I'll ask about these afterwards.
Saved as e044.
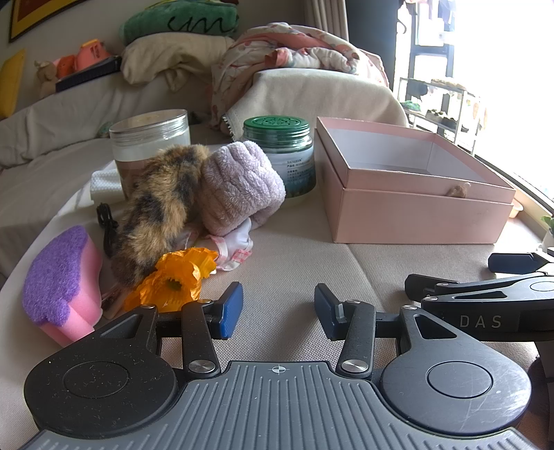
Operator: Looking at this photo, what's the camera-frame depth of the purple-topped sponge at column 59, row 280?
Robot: About 112 mm
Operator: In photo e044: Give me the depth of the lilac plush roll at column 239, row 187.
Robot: About 170 mm
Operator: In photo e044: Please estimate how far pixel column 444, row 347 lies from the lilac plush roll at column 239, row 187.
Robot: About 148 mm
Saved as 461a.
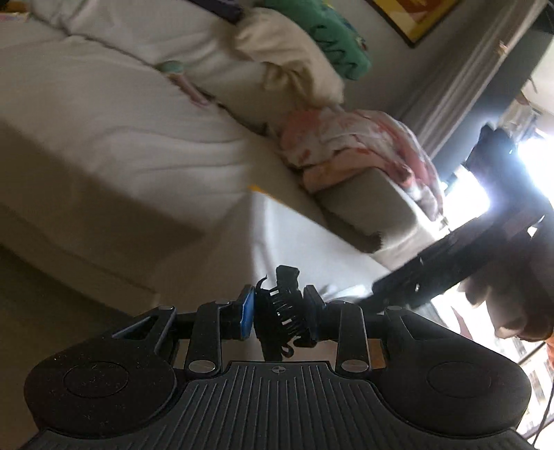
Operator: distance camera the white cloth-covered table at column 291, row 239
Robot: About 329 mm
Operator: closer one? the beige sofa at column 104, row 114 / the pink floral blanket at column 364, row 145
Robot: The beige sofa
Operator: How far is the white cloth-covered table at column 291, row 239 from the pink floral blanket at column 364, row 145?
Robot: About 466 mm
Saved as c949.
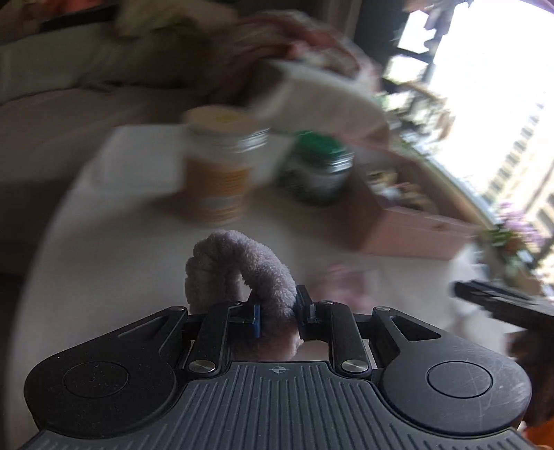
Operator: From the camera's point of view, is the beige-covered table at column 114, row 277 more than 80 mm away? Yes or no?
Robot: Yes
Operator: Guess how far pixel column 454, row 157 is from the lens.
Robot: About 2062 mm
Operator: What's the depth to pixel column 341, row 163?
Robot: About 279 mm
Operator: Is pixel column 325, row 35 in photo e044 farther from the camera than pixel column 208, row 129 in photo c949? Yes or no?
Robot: Yes
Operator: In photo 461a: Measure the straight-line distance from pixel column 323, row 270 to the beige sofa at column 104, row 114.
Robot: About 452 mm
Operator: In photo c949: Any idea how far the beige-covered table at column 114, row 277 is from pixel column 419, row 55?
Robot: About 3253 mm
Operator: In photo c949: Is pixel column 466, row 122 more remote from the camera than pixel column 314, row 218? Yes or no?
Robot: Yes
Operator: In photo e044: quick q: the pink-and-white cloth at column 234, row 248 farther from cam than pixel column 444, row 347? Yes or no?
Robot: Yes
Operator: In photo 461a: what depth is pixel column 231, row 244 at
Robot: About 281 mm
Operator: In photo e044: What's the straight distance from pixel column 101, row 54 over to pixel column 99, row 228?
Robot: About 1133 mm
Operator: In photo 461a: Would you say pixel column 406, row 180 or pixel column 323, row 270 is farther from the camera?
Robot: Pixel column 406, row 180
